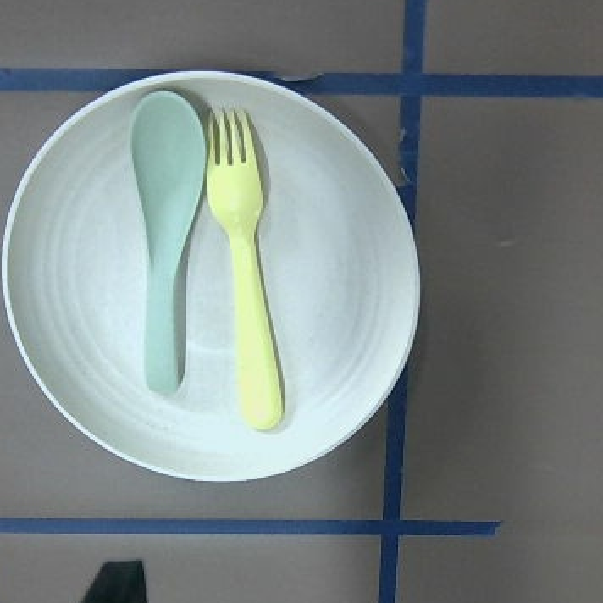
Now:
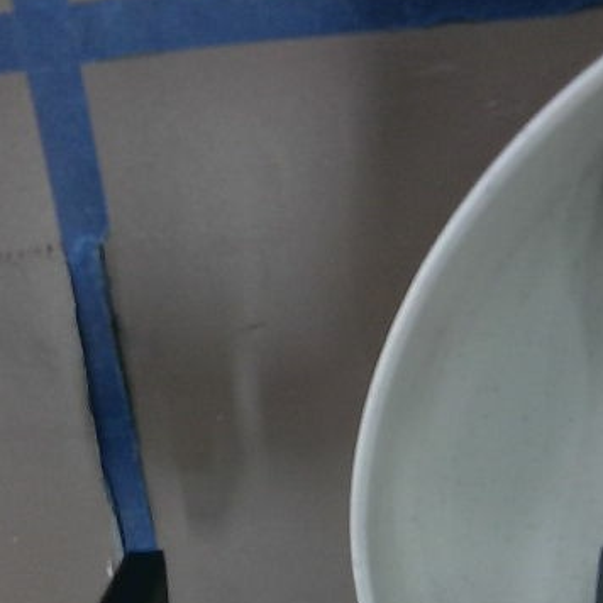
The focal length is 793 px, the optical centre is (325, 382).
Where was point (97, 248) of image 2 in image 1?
out of view
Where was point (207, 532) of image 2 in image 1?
out of view
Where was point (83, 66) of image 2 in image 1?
out of view
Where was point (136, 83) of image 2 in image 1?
out of view
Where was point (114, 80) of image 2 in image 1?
out of view
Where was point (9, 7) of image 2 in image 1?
out of view
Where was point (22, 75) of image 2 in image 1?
out of view
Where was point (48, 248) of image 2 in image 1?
out of view
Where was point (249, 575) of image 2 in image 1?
out of view
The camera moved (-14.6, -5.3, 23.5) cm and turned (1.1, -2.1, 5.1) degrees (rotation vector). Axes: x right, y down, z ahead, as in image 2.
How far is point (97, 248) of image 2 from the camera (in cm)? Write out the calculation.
In image 1: out of view, so can't triangulate
Depth by eye ≈ 15.7 cm
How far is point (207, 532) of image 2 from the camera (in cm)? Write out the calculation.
In image 1: out of view, so can't triangulate
Depth by eye ≈ 17.9 cm
